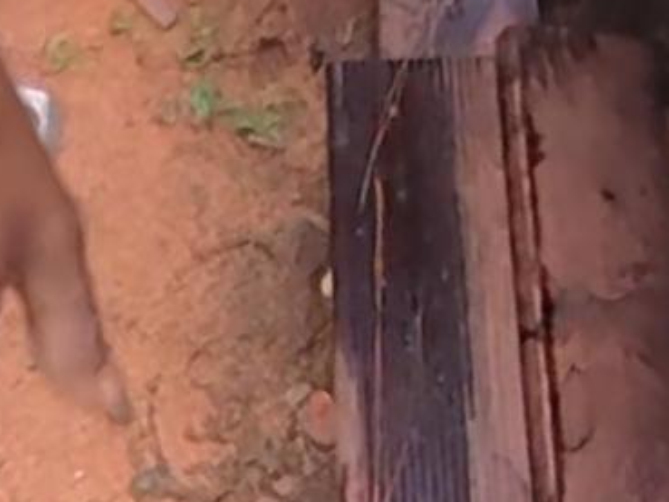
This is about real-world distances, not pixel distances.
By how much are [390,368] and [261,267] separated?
0.335 feet

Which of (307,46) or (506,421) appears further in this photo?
(307,46)

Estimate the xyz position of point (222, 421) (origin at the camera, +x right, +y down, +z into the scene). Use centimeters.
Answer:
(-5.9, 8.9, 55.6)

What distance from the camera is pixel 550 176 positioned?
54.5cm

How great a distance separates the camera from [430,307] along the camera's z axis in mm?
523

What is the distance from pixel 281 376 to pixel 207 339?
0.144 ft

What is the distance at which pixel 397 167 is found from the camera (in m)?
0.546

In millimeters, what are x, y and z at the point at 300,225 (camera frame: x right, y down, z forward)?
(-19, -14, 587)

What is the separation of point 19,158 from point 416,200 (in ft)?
0.998

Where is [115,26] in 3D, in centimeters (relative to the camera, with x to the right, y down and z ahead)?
(-12.9, -13.2, 62.4)

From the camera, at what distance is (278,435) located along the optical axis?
555 millimetres

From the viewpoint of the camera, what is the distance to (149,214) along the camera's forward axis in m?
0.588

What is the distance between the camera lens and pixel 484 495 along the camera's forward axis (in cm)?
50.1

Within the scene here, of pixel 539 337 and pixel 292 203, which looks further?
pixel 292 203

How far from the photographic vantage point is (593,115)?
0.562 meters

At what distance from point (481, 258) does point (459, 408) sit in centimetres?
7.6

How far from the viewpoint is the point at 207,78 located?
24.22 inches

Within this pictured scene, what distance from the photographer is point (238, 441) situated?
0.553m

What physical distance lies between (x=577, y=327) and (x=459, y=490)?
9.8 centimetres

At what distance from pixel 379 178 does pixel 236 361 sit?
12.2 cm

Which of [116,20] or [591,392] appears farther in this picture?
[116,20]
